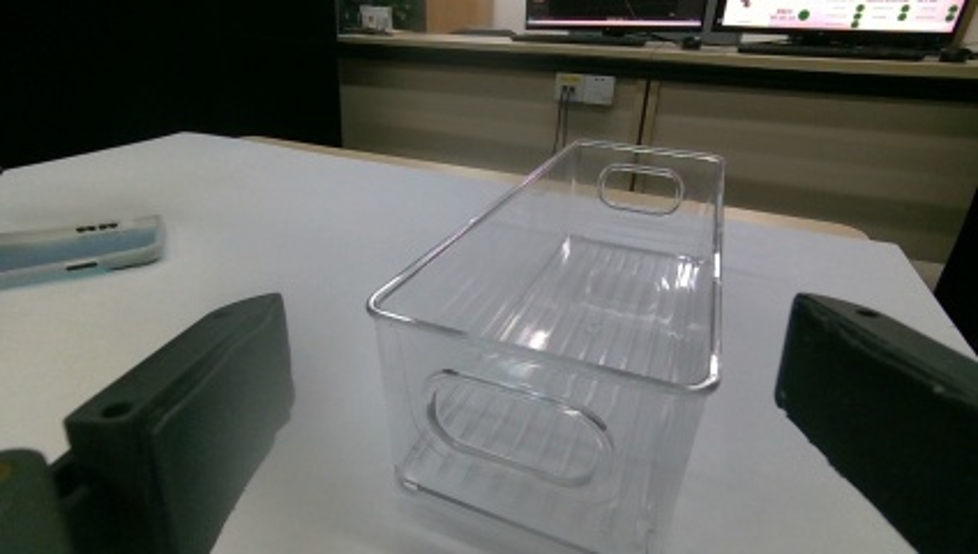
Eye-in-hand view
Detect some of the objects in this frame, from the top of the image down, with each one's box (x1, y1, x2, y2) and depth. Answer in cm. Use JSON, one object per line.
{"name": "black keyboard", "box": [510, 32, 648, 46], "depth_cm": 168.6}
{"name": "black keyboard", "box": [738, 42, 925, 62], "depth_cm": 141.8}
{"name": "white power outlet", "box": [554, 74, 616, 106], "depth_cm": 147.5}
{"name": "clear plastic bin", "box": [367, 141, 724, 554], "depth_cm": 12.9}
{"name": "light blue smartphone", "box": [0, 215, 164, 289], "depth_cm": 34.8}

